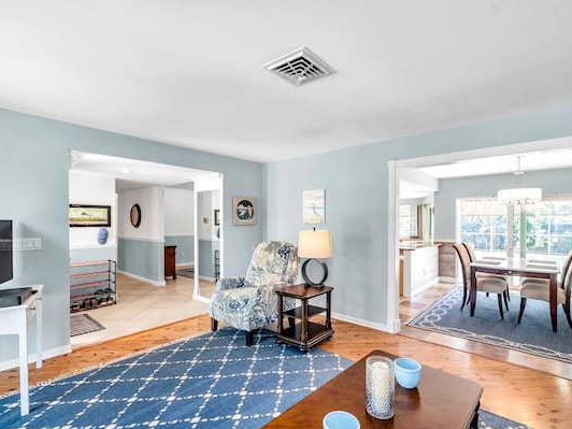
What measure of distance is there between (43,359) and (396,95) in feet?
13.3

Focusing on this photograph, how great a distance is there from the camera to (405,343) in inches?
127

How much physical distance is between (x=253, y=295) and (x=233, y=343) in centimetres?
59

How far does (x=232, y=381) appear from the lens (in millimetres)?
2476

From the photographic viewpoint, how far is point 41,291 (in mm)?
2815

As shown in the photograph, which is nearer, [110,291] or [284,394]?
[284,394]

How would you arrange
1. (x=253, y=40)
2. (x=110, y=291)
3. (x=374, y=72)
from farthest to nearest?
(x=110, y=291)
(x=374, y=72)
(x=253, y=40)

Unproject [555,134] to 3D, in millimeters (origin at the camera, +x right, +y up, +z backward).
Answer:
(2379, 699, -2540)

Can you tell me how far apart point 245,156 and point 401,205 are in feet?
16.4

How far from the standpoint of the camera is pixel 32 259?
2.89 metres

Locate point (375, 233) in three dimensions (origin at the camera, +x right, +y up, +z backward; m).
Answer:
(1.15, -0.25, -3.73)

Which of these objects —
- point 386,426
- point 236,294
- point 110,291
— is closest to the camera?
point 386,426

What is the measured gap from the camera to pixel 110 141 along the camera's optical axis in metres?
3.39

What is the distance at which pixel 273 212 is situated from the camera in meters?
5.00

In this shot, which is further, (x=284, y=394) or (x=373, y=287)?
(x=373, y=287)

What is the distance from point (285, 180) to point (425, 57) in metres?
3.15

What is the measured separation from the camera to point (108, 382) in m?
2.50

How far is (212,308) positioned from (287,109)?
2397 mm

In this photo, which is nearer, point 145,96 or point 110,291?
point 145,96

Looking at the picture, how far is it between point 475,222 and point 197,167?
5.88 metres

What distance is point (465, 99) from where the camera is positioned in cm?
241

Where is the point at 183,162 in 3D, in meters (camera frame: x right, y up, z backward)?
(-1.39, 0.70, -4.09)

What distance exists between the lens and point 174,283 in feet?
21.3
